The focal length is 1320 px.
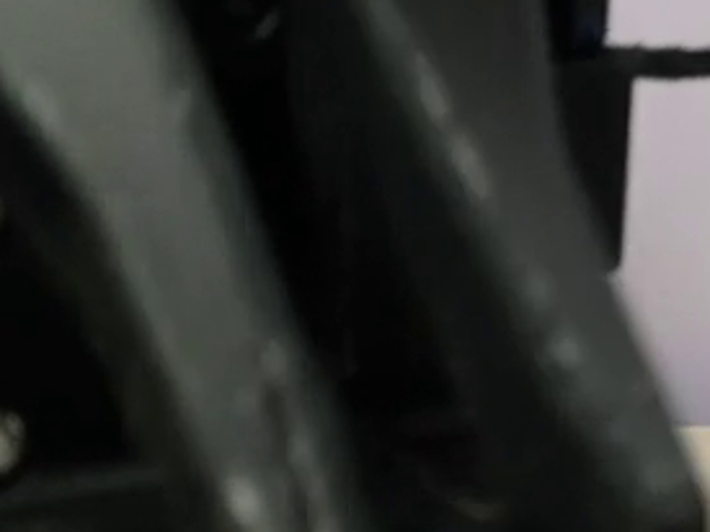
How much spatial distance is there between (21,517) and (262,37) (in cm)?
5.0

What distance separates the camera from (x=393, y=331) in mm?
115

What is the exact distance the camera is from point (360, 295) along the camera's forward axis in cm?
11.4

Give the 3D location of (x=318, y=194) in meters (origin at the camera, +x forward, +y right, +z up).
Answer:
(0.121, -0.003, 0.007)

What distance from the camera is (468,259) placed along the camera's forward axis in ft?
0.27

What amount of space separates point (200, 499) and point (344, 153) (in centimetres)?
4.9

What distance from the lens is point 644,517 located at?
6.6cm

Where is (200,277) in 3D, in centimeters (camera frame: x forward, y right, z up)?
(7.6, -0.9, -0.1)

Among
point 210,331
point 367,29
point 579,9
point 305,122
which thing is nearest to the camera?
point 210,331

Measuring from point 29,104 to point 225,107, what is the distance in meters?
0.04

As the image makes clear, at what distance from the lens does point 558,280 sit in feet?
0.26

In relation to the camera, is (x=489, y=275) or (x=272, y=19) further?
(x=272, y=19)

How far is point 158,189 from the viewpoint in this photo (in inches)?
3.21

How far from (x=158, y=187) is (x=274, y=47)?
4.8 cm

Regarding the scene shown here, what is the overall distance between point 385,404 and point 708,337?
0.70m

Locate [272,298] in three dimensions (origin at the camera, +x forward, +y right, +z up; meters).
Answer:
(0.076, -0.005, -0.002)

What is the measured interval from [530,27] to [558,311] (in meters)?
0.03

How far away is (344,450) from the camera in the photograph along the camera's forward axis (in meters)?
0.07

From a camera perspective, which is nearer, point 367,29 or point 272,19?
point 367,29

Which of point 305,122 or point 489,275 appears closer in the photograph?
point 489,275

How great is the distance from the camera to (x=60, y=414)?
11.7cm

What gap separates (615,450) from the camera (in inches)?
2.70

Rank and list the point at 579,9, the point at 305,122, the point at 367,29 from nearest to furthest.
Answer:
the point at 367,29 < the point at 305,122 < the point at 579,9
